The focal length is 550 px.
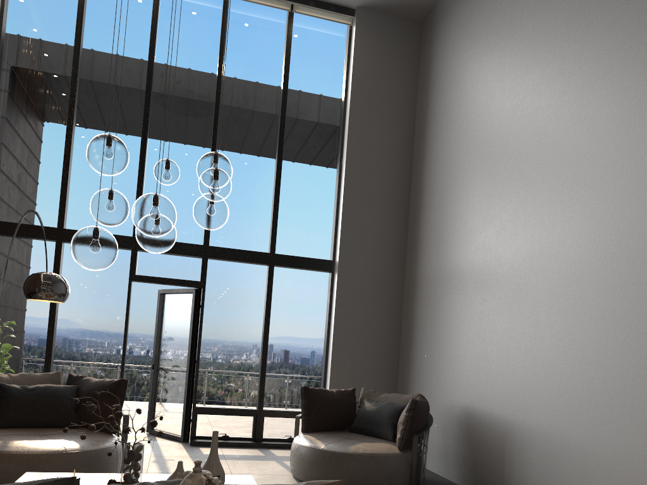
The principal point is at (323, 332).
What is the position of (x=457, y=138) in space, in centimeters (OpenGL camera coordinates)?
(154, 224, -639)

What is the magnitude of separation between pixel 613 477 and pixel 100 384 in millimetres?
4278

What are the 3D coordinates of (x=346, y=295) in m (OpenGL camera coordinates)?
(0.31, 0.49, -7.34)

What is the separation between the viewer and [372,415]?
5873mm

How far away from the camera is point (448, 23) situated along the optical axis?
6855mm

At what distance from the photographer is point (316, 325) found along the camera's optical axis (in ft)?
24.6

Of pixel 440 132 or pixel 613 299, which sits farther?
pixel 440 132

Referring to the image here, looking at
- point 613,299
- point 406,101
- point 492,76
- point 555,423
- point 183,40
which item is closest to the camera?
point 613,299

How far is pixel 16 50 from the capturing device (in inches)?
260

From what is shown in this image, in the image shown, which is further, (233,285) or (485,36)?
(233,285)

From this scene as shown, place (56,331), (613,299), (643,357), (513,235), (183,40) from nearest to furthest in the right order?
(643,357) → (613,299) → (513,235) → (56,331) → (183,40)

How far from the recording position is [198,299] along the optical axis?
709cm

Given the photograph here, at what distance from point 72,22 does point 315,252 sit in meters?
4.10

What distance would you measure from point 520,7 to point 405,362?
13.5 feet

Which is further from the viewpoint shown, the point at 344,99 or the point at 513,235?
the point at 344,99

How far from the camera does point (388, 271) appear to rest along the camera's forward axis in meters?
7.50

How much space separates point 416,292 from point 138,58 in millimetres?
4592

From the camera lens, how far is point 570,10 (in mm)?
4604

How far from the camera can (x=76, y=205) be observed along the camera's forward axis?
266 inches

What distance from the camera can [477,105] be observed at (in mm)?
5995

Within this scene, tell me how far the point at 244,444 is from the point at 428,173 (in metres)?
4.16

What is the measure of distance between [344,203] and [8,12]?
4.61 metres

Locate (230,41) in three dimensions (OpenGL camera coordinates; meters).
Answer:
(-1.22, 3.83, -7.27)
